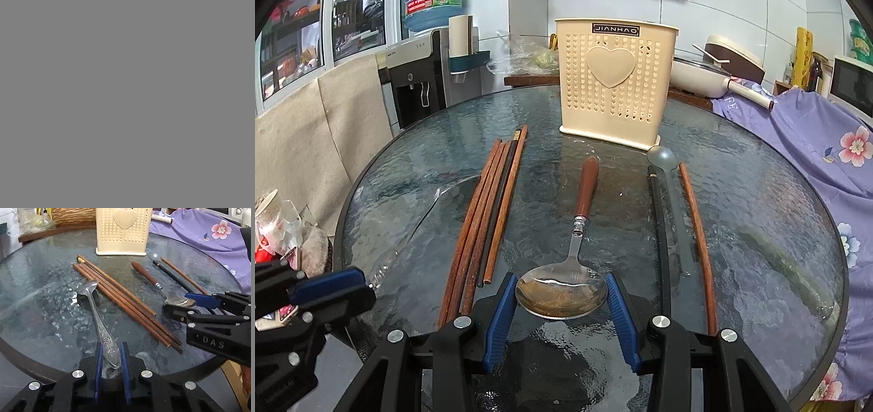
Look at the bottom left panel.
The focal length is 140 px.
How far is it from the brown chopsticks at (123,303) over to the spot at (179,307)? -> approximately 74 millimeters
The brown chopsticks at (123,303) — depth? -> approximately 195 millimeters
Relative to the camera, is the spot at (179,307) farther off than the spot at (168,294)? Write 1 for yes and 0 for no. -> 0
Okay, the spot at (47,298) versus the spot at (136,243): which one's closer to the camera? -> the spot at (47,298)
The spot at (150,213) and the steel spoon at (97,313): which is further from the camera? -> the spot at (150,213)
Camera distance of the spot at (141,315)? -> approximately 181 millimeters
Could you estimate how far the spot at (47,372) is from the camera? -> approximately 113 millimeters
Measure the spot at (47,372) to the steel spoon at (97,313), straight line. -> approximately 95 millimeters
